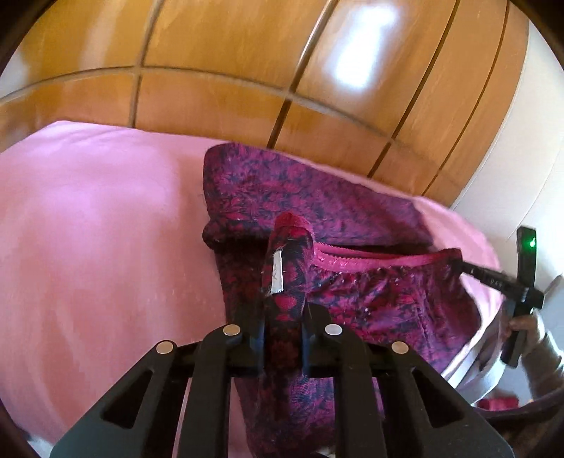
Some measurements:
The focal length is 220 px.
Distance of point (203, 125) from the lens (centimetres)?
48.1cm
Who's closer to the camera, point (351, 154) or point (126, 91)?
point (126, 91)
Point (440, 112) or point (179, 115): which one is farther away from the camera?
point (440, 112)
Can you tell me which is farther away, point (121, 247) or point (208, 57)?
point (208, 57)
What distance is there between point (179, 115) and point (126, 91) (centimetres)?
17.0cm
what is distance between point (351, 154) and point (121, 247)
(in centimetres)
68.6cm
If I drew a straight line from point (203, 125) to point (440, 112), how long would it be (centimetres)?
84.6cm
